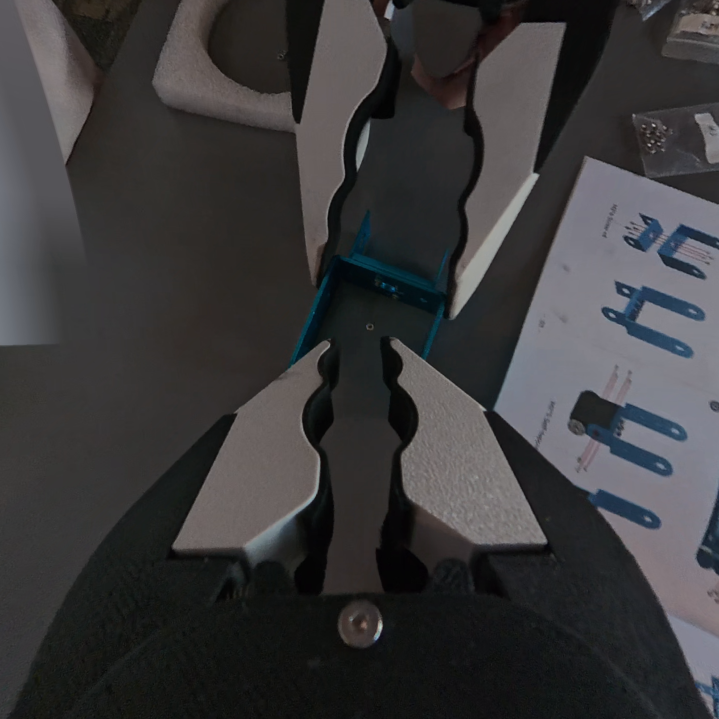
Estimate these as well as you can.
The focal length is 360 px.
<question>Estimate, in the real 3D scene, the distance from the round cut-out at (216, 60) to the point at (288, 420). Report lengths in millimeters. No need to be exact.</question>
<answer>240 mm</answer>
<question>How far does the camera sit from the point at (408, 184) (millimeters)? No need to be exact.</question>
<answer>202 mm</answer>
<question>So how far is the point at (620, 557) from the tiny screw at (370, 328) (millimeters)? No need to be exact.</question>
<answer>142 mm</answer>
